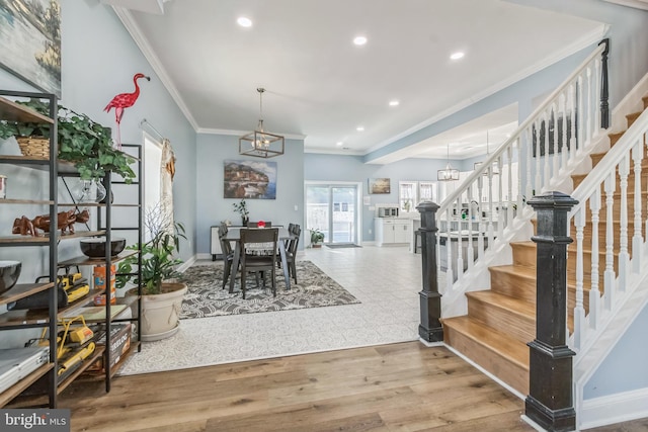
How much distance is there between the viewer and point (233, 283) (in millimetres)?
3688

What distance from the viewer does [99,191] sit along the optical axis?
1635mm

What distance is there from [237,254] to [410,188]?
7.05m

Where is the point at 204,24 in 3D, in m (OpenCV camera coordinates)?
(-1.11, -1.77, 2.75)

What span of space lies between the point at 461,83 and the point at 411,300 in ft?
9.85

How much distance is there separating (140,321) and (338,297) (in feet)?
6.84

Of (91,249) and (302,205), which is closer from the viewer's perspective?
(91,249)

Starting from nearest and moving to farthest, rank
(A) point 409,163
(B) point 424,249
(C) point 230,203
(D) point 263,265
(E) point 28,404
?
(E) point 28,404
(B) point 424,249
(D) point 263,265
(C) point 230,203
(A) point 409,163

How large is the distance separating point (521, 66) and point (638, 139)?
256 centimetres

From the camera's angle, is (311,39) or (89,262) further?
(311,39)

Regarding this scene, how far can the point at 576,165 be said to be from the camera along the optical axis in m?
2.63

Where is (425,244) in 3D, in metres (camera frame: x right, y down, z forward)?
(0.83, 0.23, 2.42)

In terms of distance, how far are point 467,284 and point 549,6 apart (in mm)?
2301

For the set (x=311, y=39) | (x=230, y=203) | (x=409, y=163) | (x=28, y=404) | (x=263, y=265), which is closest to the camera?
(x=28, y=404)

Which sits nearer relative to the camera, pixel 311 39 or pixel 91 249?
pixel 91 249

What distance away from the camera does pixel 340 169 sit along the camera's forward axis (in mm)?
8812

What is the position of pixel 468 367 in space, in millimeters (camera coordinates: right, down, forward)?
(972, 1023, 1997)

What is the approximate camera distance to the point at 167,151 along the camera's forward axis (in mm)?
3789

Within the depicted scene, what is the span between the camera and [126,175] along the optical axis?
68.3 inches

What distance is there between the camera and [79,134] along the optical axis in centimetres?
141

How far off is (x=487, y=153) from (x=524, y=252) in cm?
695

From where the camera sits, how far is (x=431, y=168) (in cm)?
961

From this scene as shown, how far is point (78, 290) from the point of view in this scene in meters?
1.52
